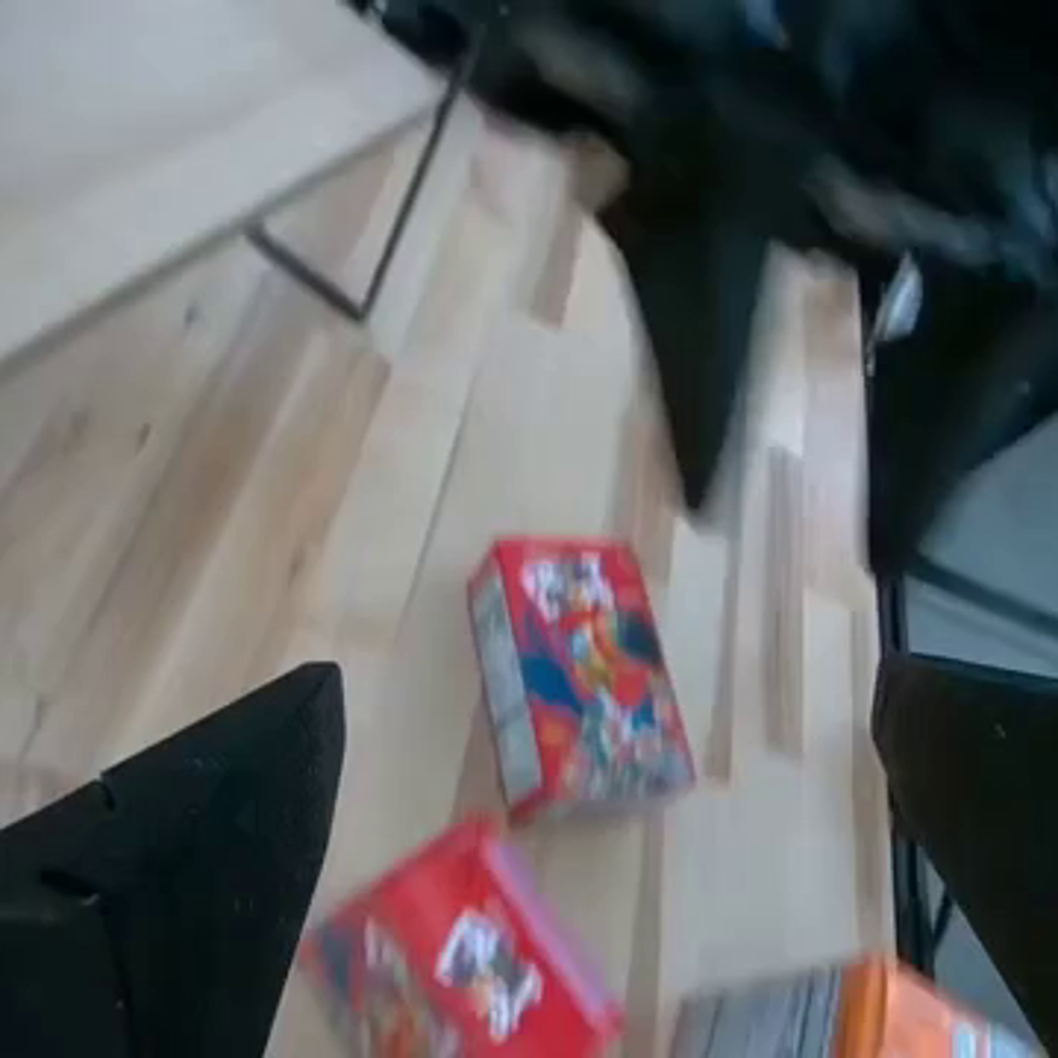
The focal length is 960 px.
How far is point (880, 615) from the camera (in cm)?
57.5
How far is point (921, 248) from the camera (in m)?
0.220
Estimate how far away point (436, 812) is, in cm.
40.2
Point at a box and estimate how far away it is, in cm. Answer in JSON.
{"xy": [580, 692], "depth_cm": 41.1}
